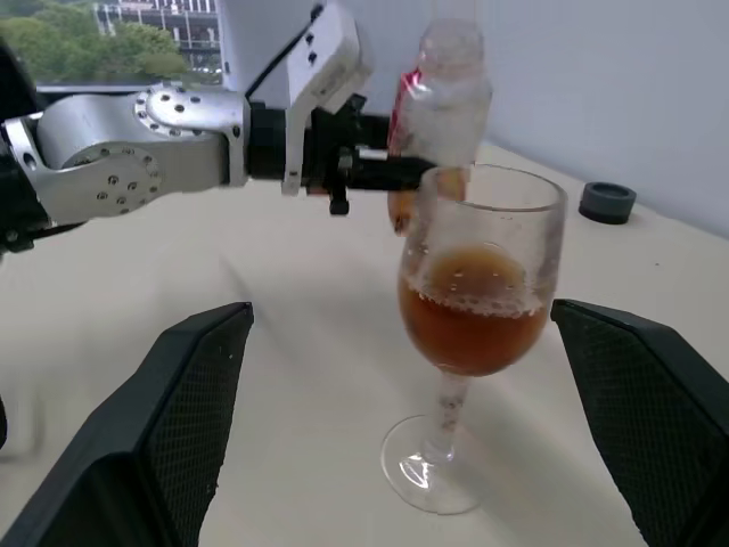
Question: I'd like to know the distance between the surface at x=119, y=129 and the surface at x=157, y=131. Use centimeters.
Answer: about 2.1 centimeters

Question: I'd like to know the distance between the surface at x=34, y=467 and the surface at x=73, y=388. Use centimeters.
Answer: about 5.9 centimeters

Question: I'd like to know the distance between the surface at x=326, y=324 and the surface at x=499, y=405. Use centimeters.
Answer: about 14.7 centimeters

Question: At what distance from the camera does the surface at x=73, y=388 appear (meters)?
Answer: about 0.300 meters

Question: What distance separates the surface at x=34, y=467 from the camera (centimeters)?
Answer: about 25.1 centimeters

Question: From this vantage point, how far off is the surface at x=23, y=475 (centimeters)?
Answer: about 24.7 centimeters

